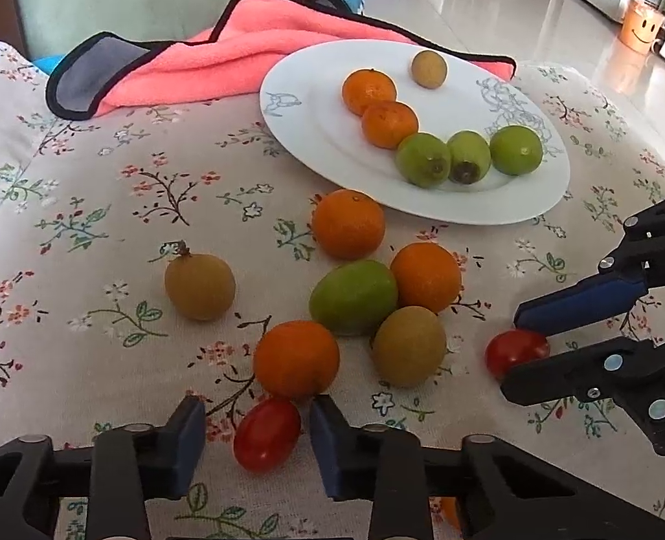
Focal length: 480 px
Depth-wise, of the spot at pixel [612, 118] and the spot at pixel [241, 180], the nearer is the spot at pixel [241, 180].
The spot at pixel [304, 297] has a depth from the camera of 0.205 meters.
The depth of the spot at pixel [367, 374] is 0.185 meters.
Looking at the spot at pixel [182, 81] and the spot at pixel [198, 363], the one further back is the spot at pixel [182, 81].
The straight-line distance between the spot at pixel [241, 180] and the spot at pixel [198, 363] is 0.112 meters.
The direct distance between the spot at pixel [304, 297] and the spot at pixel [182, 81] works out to 0.185 meters.
